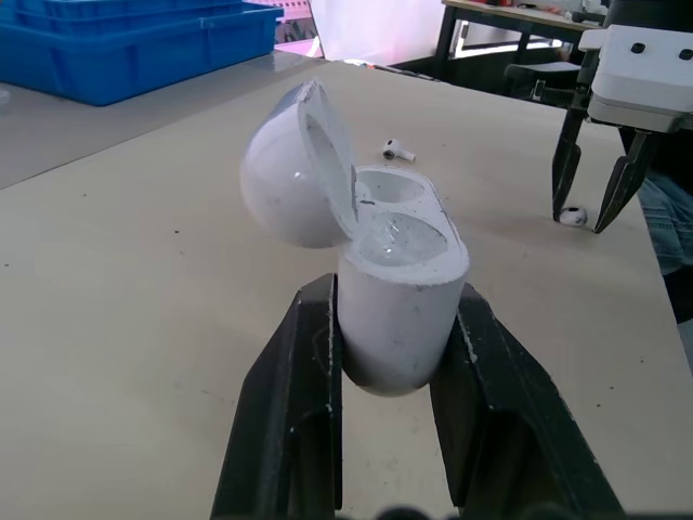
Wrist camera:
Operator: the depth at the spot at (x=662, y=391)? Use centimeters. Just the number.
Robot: 18.3
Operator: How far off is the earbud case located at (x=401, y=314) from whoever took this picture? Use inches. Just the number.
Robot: 2.5
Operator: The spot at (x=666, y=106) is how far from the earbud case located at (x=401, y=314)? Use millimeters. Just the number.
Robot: 202
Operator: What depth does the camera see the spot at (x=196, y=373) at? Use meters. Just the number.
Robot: 0.164
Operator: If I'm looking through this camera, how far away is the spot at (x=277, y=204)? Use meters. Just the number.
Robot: 0.058
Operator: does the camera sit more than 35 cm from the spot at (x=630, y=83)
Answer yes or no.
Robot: no
